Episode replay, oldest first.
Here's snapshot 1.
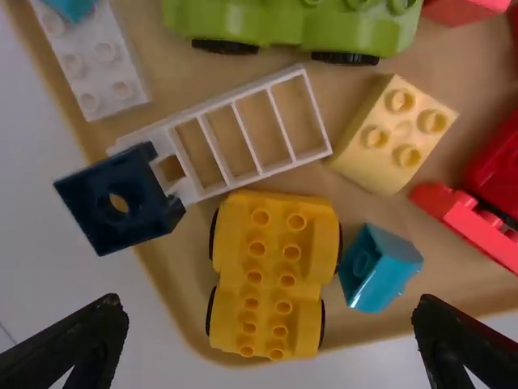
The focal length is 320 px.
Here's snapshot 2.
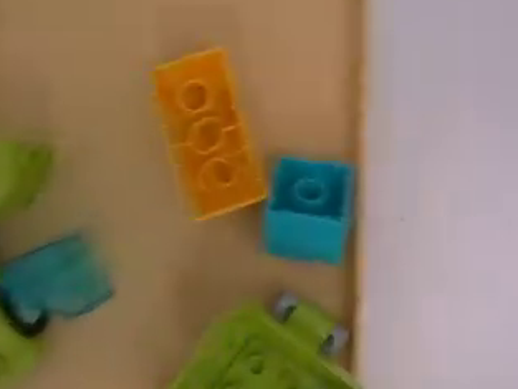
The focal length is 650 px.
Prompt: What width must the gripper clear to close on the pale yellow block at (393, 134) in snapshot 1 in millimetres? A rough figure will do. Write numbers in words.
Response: thirty-five millimetres

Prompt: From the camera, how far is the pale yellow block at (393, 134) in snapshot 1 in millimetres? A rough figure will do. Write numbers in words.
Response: one hundred thirty millimetres

